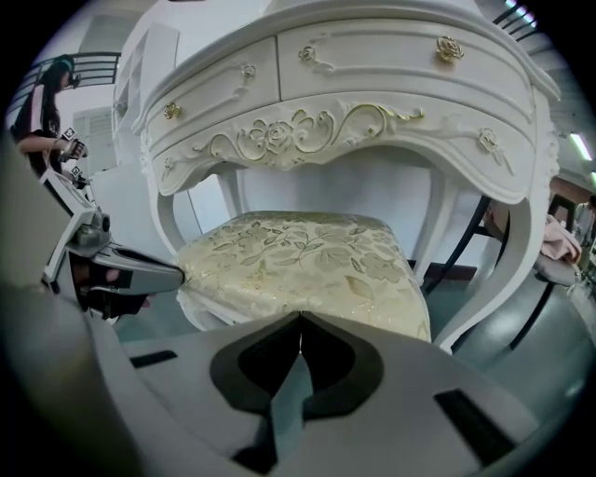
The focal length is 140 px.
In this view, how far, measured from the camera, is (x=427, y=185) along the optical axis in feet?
1.431

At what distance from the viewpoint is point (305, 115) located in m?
0.132

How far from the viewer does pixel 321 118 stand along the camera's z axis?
129 millimetres

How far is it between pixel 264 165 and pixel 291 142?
52mm

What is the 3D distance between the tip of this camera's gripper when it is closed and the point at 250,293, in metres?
0.043

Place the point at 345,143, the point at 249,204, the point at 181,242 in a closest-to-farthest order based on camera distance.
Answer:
the point at 345,143 < the point at 181,242 < the point at 249,204

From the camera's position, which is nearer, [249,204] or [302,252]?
[302,252]

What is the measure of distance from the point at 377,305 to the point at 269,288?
9.7cm

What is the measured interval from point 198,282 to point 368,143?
0.249 m

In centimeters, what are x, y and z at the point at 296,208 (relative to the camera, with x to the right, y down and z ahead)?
(-1.9, -15.7, 66.8)

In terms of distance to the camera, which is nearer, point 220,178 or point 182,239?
point 182,239

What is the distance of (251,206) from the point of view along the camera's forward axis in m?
0.733

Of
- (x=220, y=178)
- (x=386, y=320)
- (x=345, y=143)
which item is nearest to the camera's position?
(x=386, y=320)

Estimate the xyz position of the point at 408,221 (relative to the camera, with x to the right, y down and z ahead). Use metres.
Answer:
(0.481, -0.087, 0.537)

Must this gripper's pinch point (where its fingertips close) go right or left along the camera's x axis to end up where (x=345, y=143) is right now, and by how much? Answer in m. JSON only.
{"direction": "right", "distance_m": 0.057}

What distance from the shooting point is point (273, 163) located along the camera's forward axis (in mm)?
174

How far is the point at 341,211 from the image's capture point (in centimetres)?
61.2

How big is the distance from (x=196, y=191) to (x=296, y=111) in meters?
0.984

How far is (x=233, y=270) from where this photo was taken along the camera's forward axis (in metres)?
0.140

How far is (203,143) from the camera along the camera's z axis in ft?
0.581

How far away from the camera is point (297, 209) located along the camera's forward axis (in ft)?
2.200

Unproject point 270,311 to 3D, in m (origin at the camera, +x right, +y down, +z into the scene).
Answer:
(-0.027, 0.064, 0.118)

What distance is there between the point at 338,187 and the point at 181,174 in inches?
21.11

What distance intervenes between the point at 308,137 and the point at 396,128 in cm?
9.8

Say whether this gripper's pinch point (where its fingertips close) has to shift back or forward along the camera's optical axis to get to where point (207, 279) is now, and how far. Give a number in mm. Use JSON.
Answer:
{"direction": "forward", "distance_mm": 31}

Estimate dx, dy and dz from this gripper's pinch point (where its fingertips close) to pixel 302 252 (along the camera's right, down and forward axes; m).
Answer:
(0.009, -0.041, 0.045)

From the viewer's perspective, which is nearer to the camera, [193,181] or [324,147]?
[324,147]
